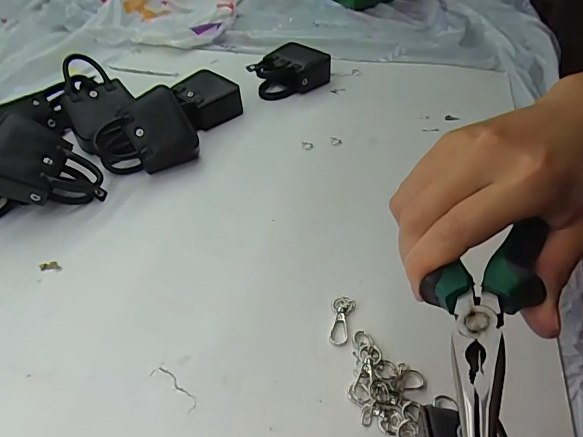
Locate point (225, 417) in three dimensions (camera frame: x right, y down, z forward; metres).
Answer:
(-0.042, 0.128, 0.277)

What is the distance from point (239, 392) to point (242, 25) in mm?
672

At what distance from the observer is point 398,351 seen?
11.87 inches

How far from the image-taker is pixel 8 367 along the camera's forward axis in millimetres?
306

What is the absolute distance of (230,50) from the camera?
66.4cm

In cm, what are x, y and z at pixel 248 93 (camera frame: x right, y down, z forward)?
(-5.4, -15.8, 54.5)

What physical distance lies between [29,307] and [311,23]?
604 millimetres

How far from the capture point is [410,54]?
623mm

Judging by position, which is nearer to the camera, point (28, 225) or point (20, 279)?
point (20, 279)

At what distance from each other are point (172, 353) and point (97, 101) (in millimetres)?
310

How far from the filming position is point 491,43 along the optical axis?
2.087 ft

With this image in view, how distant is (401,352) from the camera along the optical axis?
0.301m

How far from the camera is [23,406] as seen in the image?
0.285m

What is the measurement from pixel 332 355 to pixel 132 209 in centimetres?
24.6

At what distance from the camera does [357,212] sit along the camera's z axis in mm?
406

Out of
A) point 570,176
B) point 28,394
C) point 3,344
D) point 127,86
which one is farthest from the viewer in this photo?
point 127,86

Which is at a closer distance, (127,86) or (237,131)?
(237,131)

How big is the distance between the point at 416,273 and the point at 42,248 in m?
0.335

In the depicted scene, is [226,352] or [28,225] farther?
[28,225]

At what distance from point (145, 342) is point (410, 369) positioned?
18.9cm

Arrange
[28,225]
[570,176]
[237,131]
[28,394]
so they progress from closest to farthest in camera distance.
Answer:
[570,176], [28,394], [28,225], [237,131]

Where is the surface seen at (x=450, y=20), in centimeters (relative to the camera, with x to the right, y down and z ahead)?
(25.4, -31.5, 68.8)

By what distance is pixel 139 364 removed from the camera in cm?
30.3
